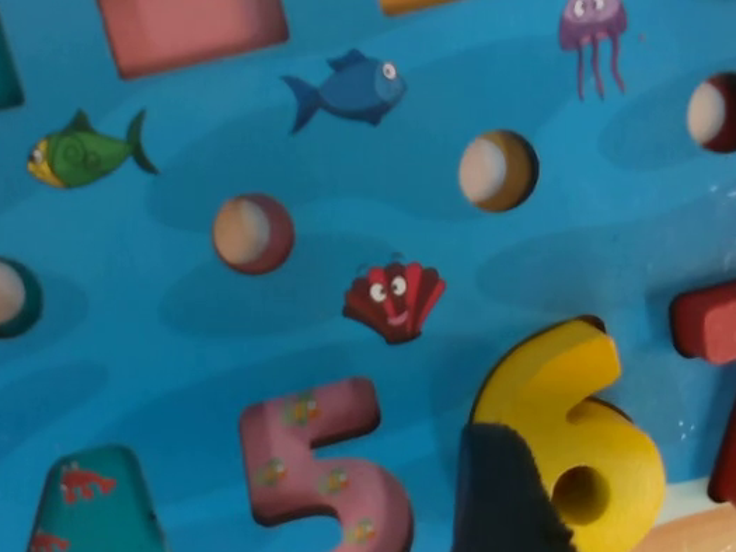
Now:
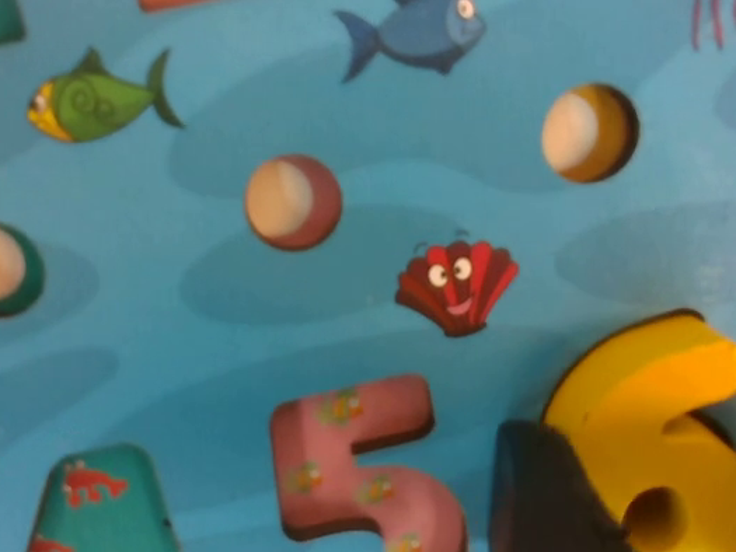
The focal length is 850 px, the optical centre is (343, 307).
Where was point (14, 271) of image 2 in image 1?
[16, 298]
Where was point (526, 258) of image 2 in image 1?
[451, 276]
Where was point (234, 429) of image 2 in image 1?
[208, 430]
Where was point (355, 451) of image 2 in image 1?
[313, 446]
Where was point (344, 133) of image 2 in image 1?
[294, 175]
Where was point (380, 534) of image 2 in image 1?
[338, 519]
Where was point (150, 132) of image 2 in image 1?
[131, 178]
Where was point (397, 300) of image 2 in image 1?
[344, 314]
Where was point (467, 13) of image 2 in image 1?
[391, 75]
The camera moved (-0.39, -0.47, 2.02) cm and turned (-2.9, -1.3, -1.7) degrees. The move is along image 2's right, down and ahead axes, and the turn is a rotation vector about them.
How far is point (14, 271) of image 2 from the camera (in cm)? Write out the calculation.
Match in image 1: (16, 298)
Lens distortion: small
Without the rotation = (16, 298) rotated by (2.9, 1.3, 1.7) degrees = (38, 246)
Shift in y = 246 - 271 = -25 px
Pixels from centre = 246 - 307 = -61 px
Depth = (focal length × move down - pixels from centre × move ahead) / shift = (850 × (-0.47) - (-61) × 2.02) / (-25) = (-399.5 - (-123.22)) / (-25) = -276.28 / (-25) = 11.1 cm
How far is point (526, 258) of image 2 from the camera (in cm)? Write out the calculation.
Match in image 1: (451, 276)
Lens distortion: small
Without the rotation = (451, 276) rotated by (2.9, 1.3, 1.7) degrees = (473, 236)
Shift in x = 473 - 526 = -53 px
Pixels from centre = 473 - 343 = 130 px
Depth = (focal length × move right - pixels from centre × move ahead) / shift = (850 × (-0.39) - 130 × 2.02) / (-53) = (-331.5 - 262.6) / (-53) = -594.1 / (-53) = 11.2 cm
